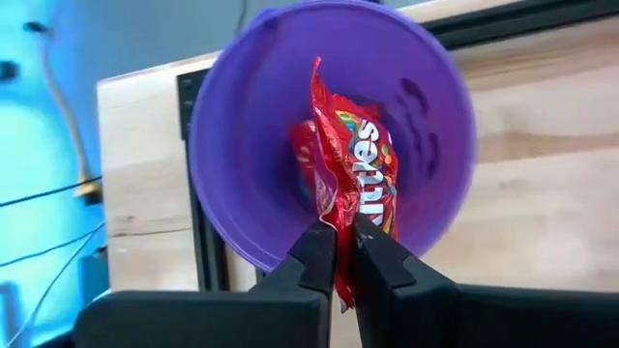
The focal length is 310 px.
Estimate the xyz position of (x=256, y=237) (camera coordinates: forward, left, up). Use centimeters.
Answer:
(17.3, 3.0, -3.4)

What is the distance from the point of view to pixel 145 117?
0.317m

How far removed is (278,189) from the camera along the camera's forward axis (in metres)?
0.225

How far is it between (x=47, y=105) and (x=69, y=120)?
5.08 inches

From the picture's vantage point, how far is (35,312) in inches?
47.99

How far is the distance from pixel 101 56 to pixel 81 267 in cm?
88.8

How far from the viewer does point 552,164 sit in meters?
0.236

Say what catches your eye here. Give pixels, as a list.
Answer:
- red packet (356, 179)

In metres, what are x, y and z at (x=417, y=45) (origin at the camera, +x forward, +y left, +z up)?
(0.163, -0.055, 0.068)

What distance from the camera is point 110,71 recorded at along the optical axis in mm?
1337

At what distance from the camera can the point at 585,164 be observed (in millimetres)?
231

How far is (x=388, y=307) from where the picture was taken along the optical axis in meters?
0.060

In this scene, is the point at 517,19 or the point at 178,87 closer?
the point at 517,19

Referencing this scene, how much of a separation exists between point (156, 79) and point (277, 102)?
0.559 ft

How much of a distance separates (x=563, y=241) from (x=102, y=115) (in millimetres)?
437

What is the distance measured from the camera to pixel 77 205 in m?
1.225

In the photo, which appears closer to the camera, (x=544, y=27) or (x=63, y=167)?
(x=544, y=27)

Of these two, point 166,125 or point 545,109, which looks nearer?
point 545,109
